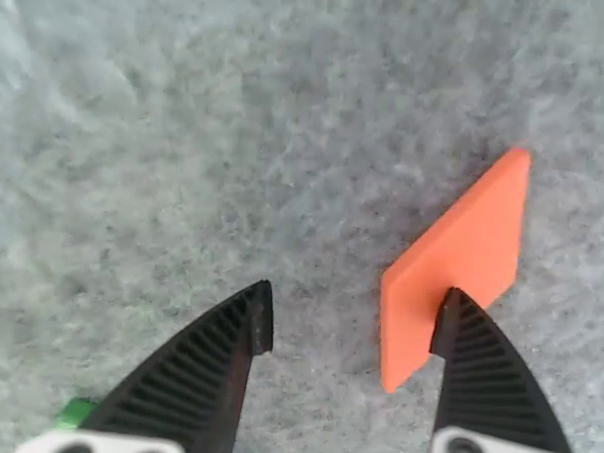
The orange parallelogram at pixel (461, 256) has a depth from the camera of 0.121 m.
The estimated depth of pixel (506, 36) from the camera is 0.111 m.
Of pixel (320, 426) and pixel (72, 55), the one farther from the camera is pixel (320, 426).
